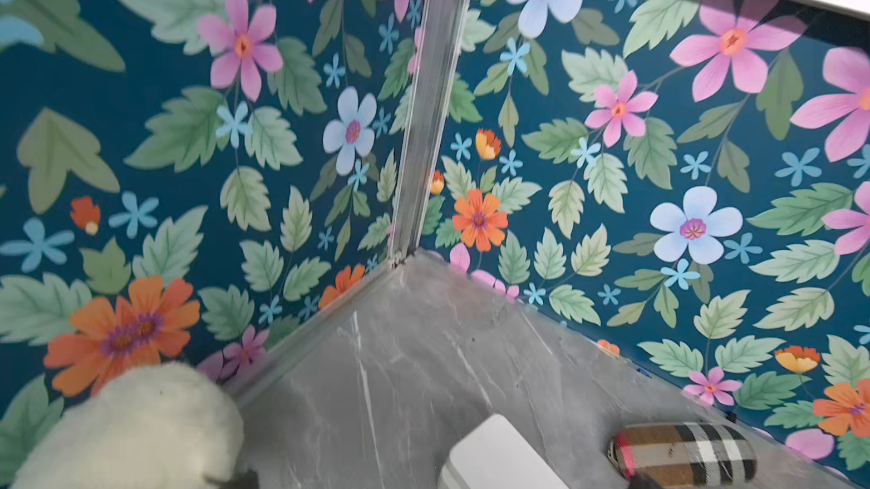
> If this picture were projected onto a translucent screen, which side would the tan plaid roll be on for someone watching from behind it: left or right?
A. right B. left
B
> Which side of the tan plaid roll would you tap to send it toward the middle of the picture, left or right?
A. right B. left
A
